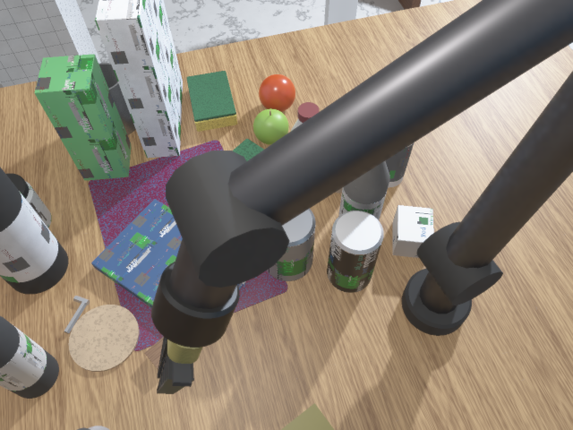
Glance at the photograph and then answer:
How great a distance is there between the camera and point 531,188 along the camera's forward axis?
45.8 centimetres

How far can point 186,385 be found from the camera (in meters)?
0.413

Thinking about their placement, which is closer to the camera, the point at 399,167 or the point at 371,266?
the point at 371,266

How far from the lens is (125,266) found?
728mm

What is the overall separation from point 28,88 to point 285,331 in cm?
69.4

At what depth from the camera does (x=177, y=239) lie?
75.2 cm

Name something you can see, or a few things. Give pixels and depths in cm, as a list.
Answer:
- ball (277, 92): 86.7 cm
- can (354, 250): 62.1 cm

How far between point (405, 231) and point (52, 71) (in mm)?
546

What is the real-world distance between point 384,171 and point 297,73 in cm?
41.7

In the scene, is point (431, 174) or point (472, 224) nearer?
point (472, 224)

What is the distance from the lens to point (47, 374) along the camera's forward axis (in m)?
0.632

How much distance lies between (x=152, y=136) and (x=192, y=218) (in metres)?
0.519

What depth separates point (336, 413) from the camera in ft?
2.072

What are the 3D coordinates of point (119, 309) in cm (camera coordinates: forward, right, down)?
(70.5, -23.6, 13.3)

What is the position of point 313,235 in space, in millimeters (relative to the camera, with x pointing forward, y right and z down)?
(664, 36, 27)

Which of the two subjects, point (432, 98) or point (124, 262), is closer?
point (432, 98)

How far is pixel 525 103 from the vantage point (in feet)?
3.042

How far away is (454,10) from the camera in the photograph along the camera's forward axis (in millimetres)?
1083
